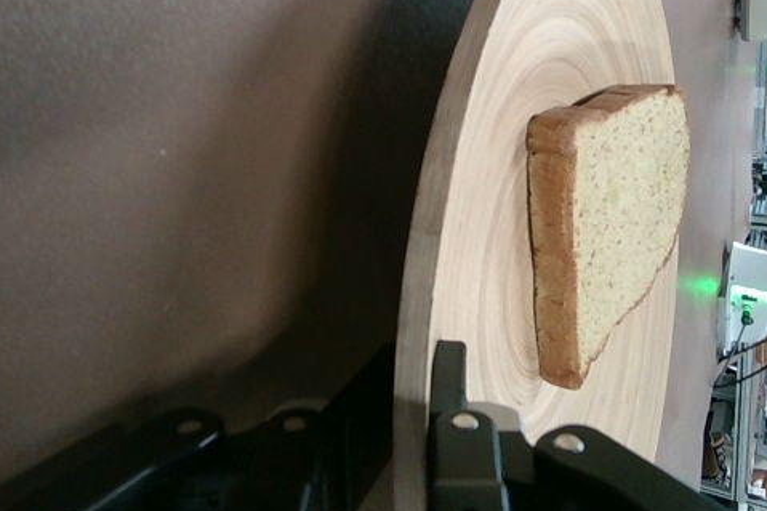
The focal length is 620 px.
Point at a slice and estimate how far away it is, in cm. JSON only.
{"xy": [606, 156], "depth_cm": 25.3}
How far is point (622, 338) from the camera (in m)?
0.337
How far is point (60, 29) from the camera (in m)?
0.103
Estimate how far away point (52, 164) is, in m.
0.103
